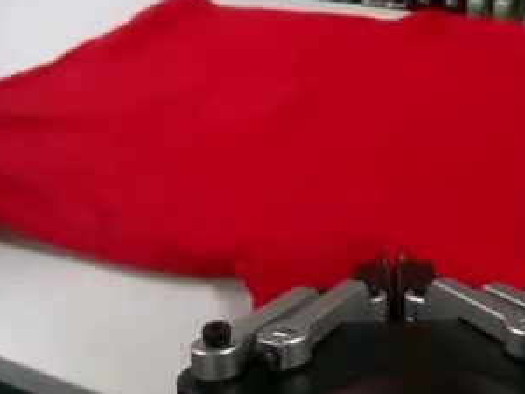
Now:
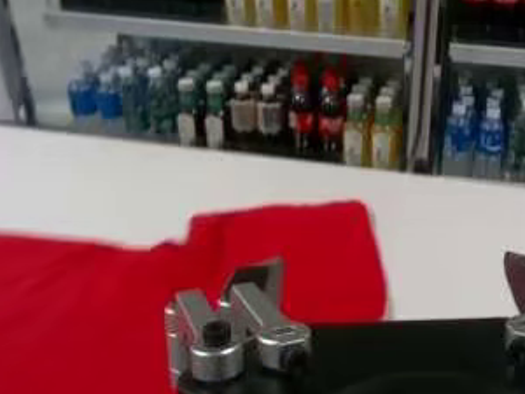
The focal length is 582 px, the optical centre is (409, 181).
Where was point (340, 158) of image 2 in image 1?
hidden
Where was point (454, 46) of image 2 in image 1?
out of view
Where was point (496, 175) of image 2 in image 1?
out of view
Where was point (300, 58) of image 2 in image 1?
out of view
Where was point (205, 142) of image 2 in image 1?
hidden
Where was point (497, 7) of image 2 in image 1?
out of view
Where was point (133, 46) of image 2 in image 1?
out of view
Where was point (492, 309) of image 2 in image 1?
out of view
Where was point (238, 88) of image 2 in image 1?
out of view
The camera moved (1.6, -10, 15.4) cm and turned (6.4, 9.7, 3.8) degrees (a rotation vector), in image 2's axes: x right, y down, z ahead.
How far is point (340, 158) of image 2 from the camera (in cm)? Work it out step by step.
Match in image 1: hidden, so can't triangulate
Depth ~ 150.7 cm
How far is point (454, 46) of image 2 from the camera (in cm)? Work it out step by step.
Match in image 1: out of view, so can't triangulate
Depth ~ 129.9 cm
